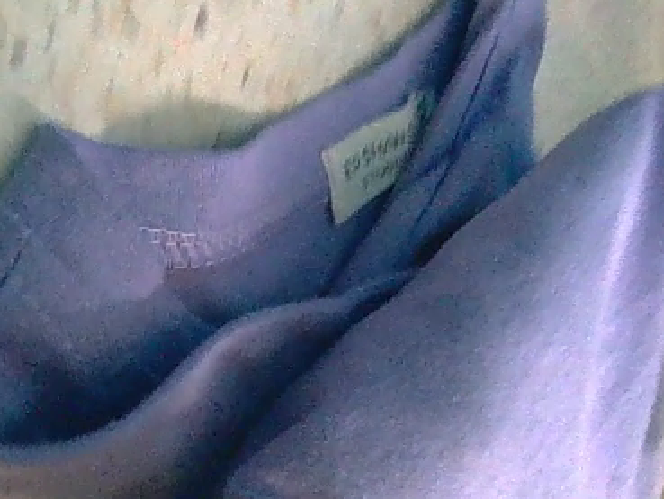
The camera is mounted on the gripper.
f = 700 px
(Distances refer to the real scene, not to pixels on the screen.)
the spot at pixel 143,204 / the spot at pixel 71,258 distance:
0.014 m
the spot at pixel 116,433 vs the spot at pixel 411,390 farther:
The spot at pixel 411,390
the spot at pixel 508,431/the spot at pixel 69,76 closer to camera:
The spot at pixel 69,76
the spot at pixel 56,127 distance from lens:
0.095 m
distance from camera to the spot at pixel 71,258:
0.093 m
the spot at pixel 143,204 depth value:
0.102 m
